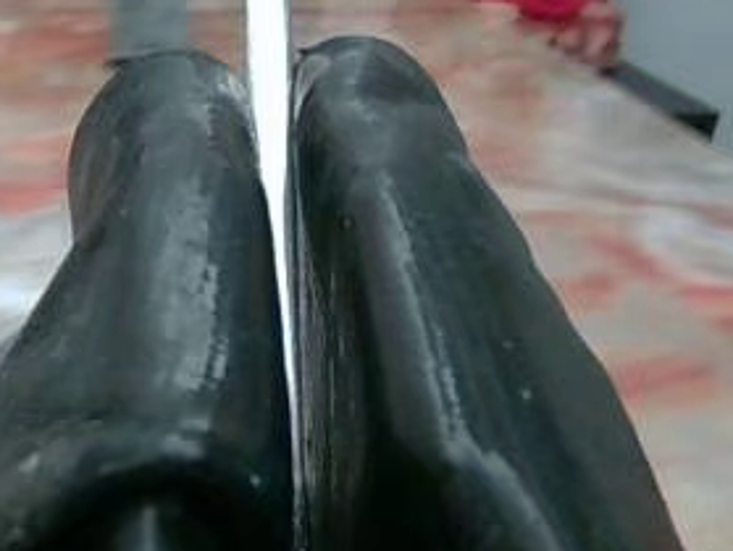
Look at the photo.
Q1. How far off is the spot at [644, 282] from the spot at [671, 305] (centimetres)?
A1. 2.3 cm

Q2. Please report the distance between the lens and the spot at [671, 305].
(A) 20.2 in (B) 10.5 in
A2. (A)

